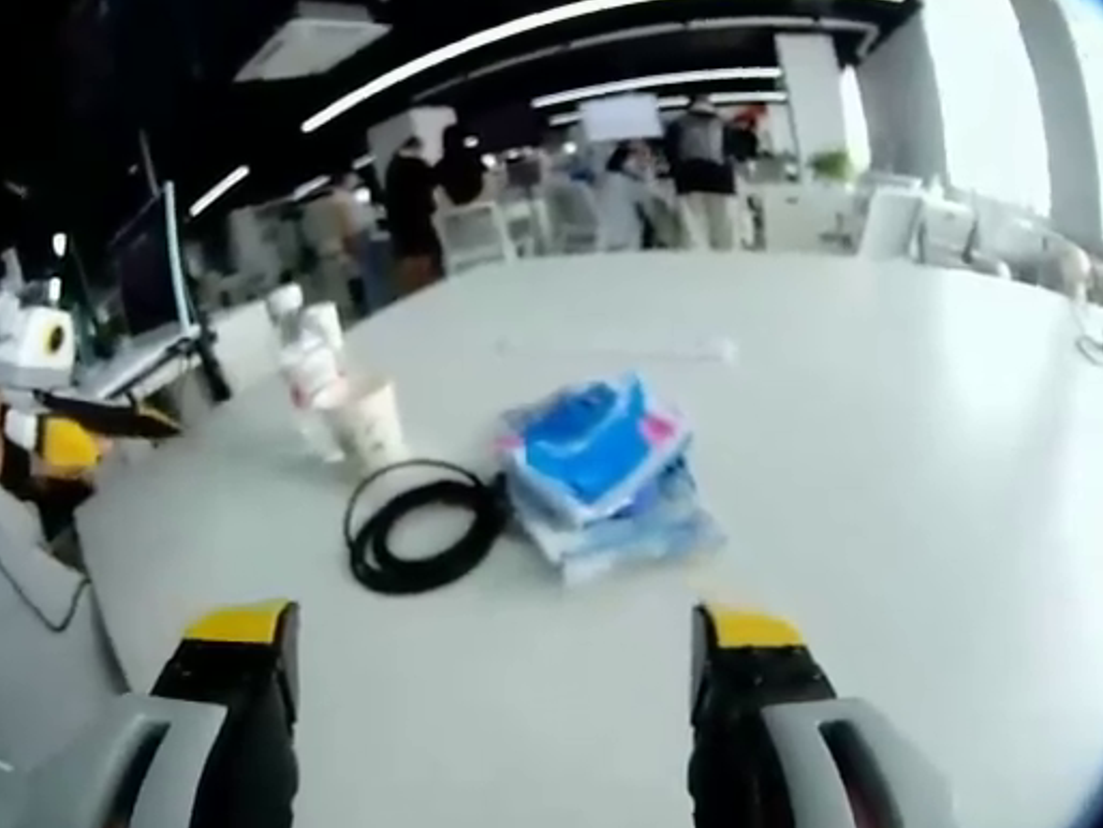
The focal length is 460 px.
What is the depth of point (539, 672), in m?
0.204
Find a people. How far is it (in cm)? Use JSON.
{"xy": [704, 176], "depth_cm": 212.5}
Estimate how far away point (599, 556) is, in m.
0.232
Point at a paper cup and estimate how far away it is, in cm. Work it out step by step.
Pixel: (361, 412)
Opposite edges: (335, 438), (397, 413)
Apparent size = √((397 - 335)² + (438 - 413)²) = 67 px
Real size ≈ 5.7 cm
Distance = focal length · real size / apparent size = 460 · 5.7 / 67 = 39.1 cm
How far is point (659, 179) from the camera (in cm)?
265.5
